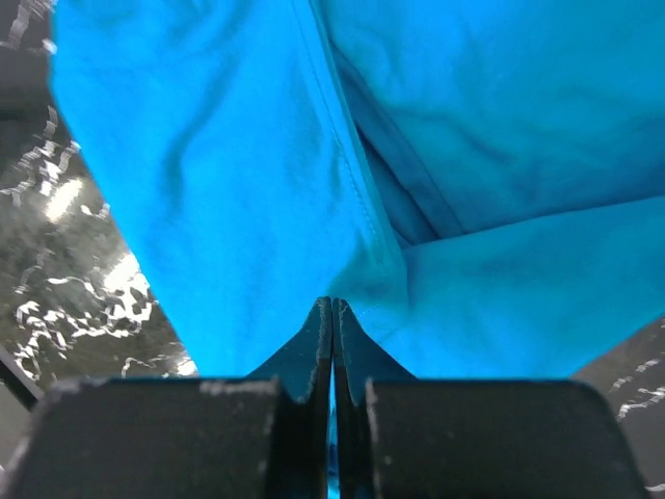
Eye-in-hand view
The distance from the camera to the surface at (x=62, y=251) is 27.1 cm.
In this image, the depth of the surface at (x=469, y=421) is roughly 3.2 cm.
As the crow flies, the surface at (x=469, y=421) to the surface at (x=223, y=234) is 15.9 cm.
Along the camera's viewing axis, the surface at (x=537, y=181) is 15.3 cm out.
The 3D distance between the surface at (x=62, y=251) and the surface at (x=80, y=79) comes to 15.5 cm.
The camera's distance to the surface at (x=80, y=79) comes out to 15.9 cm.
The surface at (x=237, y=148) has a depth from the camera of 16.2 cm.
